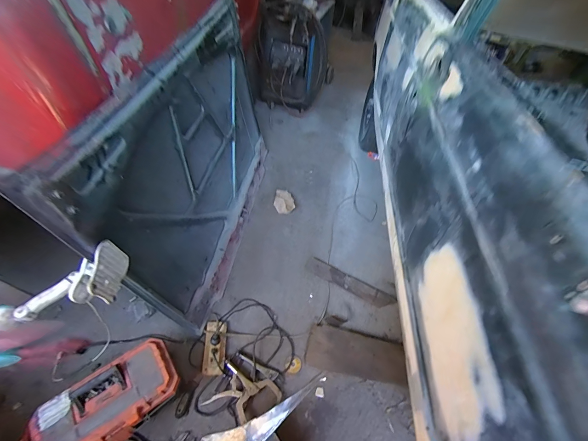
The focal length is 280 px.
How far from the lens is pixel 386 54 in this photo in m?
1.266

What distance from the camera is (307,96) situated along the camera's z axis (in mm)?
2019

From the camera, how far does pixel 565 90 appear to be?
1.524m

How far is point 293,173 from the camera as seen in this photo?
6.066 feet

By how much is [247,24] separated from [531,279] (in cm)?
197.0

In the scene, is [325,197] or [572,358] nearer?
[572,358]

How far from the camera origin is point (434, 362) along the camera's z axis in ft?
1.624

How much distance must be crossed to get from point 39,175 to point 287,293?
100.1 centimetres

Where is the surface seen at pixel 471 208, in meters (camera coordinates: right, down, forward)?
(0.302, -0.021, 0.460)

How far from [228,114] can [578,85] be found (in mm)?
1947

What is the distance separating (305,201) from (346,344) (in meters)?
0.821

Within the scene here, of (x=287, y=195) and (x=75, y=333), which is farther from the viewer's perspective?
(x=287, y=195)

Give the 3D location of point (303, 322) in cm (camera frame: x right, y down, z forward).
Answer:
(4.3, 45.1, 122.4)

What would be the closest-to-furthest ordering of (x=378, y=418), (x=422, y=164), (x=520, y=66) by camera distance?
(x=422, y=164), (x=378, y=418), (x=520, y=66)

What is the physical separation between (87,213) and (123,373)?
580 millimetres

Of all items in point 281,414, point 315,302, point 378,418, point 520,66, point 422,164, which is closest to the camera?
point 422,164

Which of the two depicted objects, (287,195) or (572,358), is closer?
(572,358)

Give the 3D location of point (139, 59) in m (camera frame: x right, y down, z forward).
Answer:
(-0.437, -0.457, 0.793)

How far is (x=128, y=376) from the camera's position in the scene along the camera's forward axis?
890mm

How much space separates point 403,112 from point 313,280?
832 millimetres

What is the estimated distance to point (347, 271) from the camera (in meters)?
1.434

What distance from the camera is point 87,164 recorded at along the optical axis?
0.609 m

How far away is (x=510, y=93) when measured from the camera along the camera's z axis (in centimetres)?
49.0
